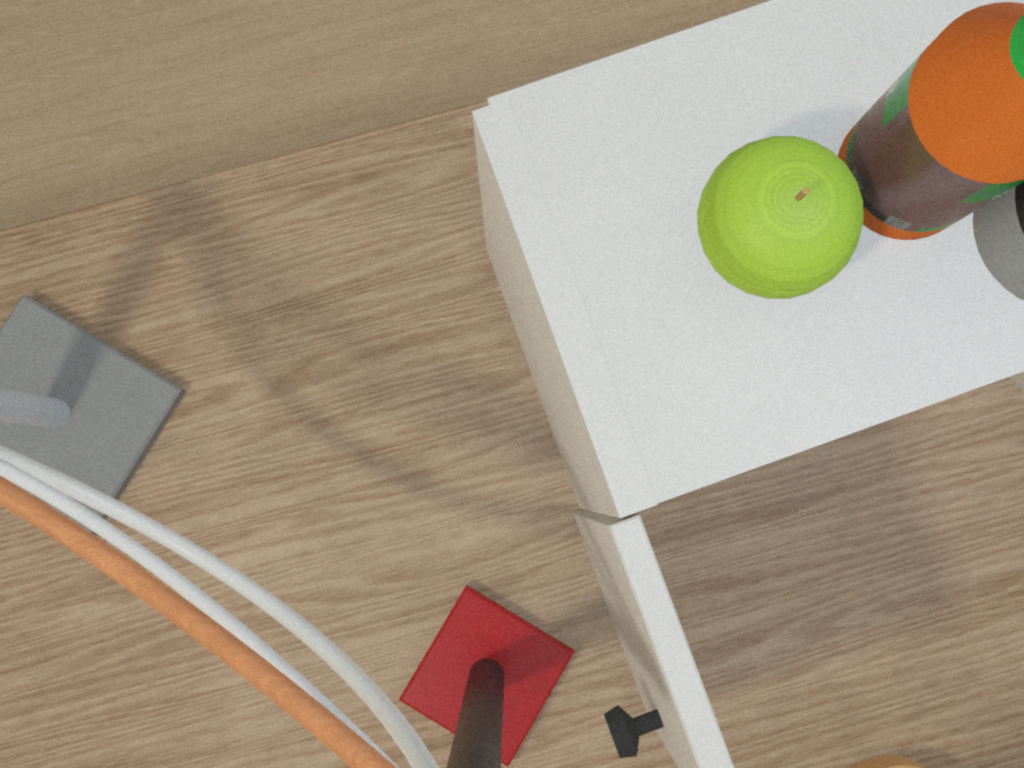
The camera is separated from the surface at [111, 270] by 74.5 centimeters.
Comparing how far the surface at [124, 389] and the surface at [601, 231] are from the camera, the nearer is the surface at [601, 231].
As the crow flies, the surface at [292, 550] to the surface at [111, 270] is 23.0 centimeters.
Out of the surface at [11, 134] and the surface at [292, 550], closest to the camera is the surface at [292, 550].
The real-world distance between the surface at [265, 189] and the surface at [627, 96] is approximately 35.2 centimeters.
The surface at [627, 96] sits 47.7 centimeters from the camera.
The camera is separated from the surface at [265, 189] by 75.1 centimeters.
